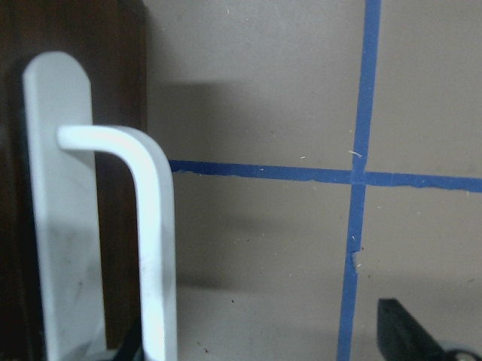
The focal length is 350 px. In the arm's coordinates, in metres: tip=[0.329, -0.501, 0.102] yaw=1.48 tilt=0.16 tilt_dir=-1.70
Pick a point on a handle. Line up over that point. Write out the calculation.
Handle: at (155, 226)
Spot straight below the gripper: (282, 243)
Offset right in the image ≈ -0.031 m
Offset up in the image ≈ 0.049 m
Image right, in the arm's axes = (cos(yaw), sin(yaw)) = (cos(1.48), sin(1.48)) = (0.091, 0.996)
Image up, in the arm's axes = (-sin(yaw), cos(yaw)) = (-0.996, 0.091)
Move = offset right · image right + offset up · image up = -0.031 · (0.091, 0.996) + 0.049 · (-0.996, 0.091) = (-0.052, -0.026) m
Goal = tip + move = (0.329, -0.501) + (-0.052, -0.026) = (0.277, -0.527) m
Distance to move = √((-0.052)² + (-0.026)²) = 0.058 m
Lined up to begin with (within 0.02 m)? 0.058 ≥ 0.02, so no
